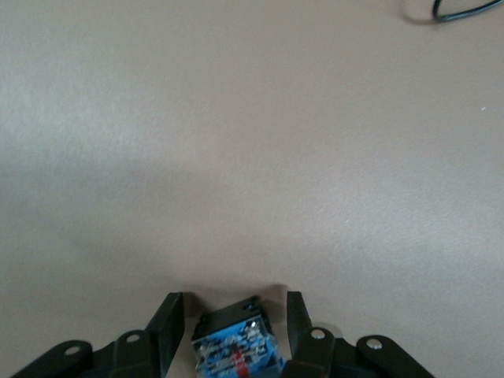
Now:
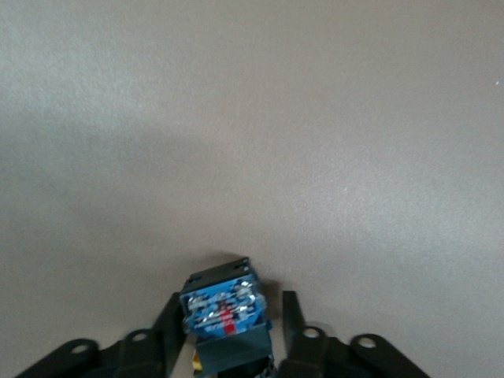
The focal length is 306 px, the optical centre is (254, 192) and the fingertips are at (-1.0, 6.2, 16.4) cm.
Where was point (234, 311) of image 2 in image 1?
[246, 354]
